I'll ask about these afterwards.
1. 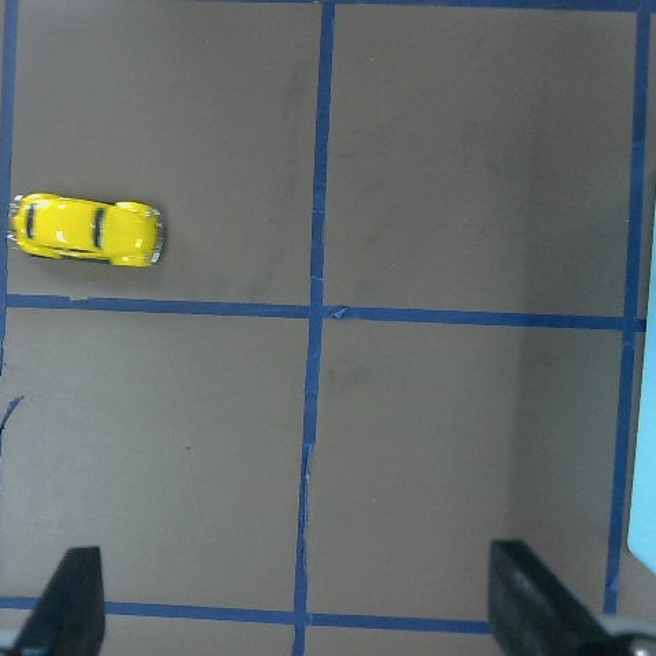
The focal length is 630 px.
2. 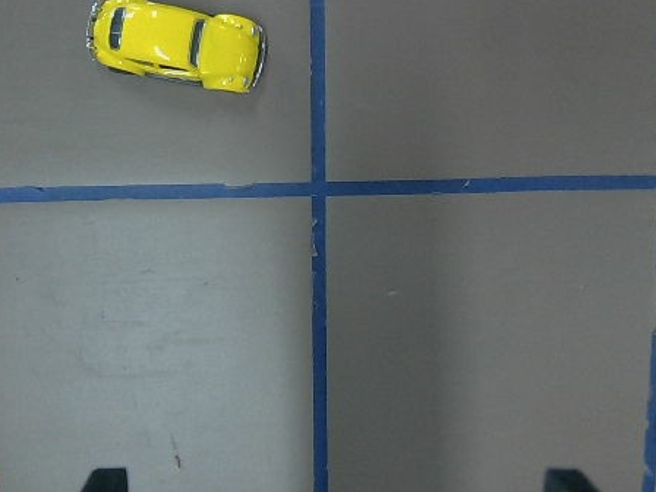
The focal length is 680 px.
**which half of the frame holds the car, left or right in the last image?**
Left

